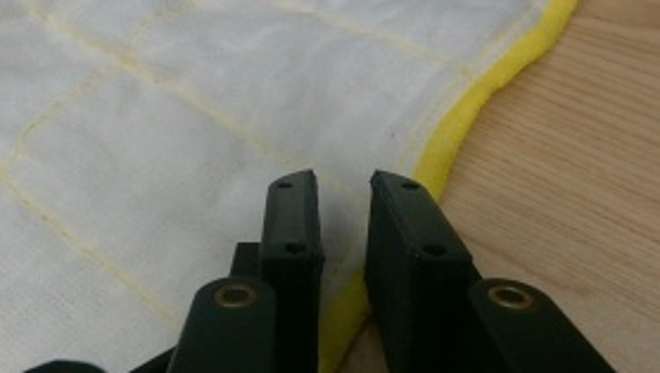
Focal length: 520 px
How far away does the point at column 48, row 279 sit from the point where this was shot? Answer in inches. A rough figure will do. 4
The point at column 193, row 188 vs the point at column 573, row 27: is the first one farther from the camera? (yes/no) no
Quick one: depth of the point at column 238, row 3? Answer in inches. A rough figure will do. 6
